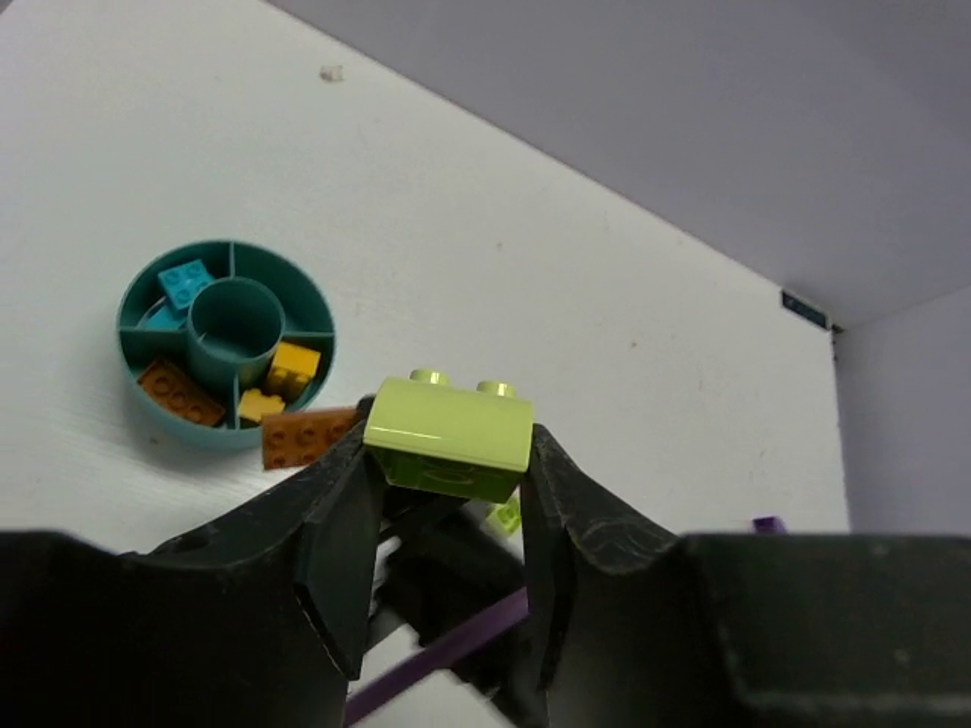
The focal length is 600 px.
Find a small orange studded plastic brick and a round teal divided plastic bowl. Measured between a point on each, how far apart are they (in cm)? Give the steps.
Small orange studded plastic brick: at (163, 379), depth ≈ 44.3 cm
Round teal divided plastic bowl: at (207, 314), depth ≈ 44.0 cm
Offset across the image ≈ 6.0 cm
Depth offset = 44.3 - 44.0 = 0.3 cm
Distance = √(offset across the image² + depth offset²) = √(6.0² + 0.3²) = 6.0 cm
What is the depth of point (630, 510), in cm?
9.1
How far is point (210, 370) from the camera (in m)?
0.42
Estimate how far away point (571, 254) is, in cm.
73.6
